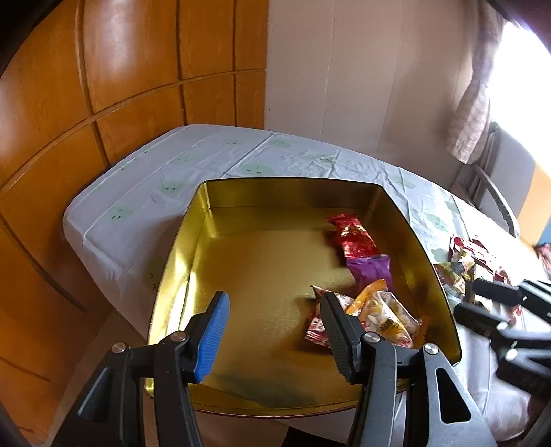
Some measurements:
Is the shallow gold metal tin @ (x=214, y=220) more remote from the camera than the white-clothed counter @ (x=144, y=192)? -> no
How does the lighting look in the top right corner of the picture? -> Very bright and overexposed
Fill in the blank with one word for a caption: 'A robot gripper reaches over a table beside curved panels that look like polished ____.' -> Wood
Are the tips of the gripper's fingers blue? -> Yes, they are blue.
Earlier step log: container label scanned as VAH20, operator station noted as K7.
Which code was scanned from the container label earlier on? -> The container label was scanned as VAH20.
